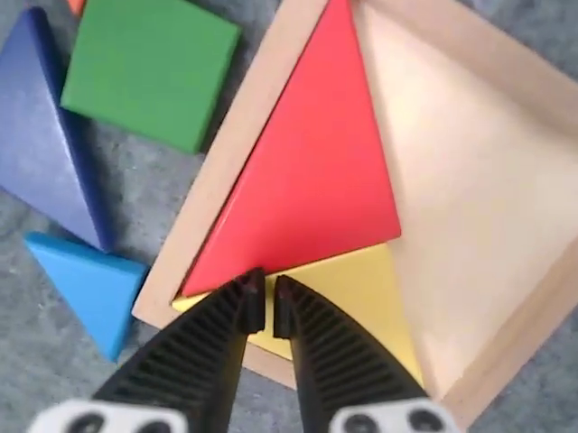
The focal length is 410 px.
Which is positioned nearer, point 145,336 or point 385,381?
point 385,381

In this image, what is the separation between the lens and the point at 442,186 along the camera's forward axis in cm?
12.3

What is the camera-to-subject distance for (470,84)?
11.4cm

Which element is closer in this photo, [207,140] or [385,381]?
[385,381]

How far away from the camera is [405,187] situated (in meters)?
0.12

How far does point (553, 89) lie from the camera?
108 mm

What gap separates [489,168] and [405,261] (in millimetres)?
37

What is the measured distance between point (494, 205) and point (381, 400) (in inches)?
2.91

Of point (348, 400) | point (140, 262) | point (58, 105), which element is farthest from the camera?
point (140, 262)

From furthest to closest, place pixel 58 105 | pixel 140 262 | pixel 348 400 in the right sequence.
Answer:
pixel 140 262
pixel 58 105
pixel 348 400

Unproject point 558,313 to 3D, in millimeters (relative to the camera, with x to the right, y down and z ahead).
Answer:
(87, 32, 130)

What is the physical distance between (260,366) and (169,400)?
59mm

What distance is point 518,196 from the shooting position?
0.406 feet

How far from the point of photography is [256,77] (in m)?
0.11

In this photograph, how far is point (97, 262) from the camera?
123 millimetres

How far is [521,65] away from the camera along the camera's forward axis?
0.11 m

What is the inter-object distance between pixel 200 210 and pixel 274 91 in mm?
39

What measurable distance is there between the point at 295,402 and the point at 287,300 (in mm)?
61

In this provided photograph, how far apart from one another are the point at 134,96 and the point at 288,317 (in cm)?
7.0

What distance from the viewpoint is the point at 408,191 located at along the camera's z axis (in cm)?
12.3

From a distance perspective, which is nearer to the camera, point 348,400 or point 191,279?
point 348,400

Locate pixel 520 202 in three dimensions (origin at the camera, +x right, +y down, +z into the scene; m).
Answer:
(0.071, -0.003, 0.124)

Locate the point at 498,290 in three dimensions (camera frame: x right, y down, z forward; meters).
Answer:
(0.069, 0.025, 0.134)
